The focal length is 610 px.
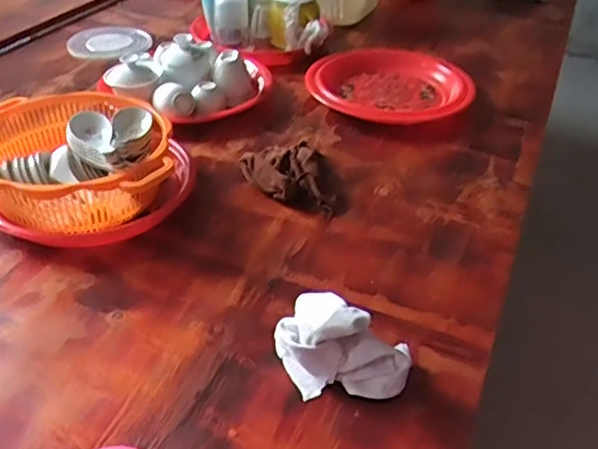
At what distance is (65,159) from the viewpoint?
70.7 cm

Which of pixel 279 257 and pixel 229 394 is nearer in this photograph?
pixel 229 394

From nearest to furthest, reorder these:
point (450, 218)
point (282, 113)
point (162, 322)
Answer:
point (162, 322), point (450, 218), point (282, 113)

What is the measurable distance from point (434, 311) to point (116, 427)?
12.20 inches

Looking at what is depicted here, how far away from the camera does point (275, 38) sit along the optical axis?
1.050 m

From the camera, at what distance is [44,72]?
1.011 m

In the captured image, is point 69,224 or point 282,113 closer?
point 69,224

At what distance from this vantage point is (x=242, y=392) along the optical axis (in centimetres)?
51.5

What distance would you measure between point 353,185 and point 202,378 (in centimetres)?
33.5

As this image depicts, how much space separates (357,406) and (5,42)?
0.891m

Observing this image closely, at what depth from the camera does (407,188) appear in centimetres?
76.2

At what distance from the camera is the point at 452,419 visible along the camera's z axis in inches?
20.10

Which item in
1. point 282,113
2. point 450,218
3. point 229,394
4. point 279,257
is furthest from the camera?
point 282,113

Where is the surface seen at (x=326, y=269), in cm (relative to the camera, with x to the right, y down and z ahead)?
(2.8, 4.7, 64.1)

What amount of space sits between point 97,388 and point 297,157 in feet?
1.197

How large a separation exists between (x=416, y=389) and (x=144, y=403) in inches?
9.05

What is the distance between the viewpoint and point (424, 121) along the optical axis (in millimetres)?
840

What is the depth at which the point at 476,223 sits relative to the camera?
71.9 centimetres

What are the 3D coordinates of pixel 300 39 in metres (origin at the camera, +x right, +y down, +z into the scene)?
(0.003, -0.318, 1.058)

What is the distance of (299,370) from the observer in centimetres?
52.7

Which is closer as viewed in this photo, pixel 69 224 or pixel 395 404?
pixel 395 404

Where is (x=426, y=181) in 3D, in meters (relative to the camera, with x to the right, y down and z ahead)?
(0.163, -0.054, 0.782)

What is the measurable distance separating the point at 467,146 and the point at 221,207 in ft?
1.149
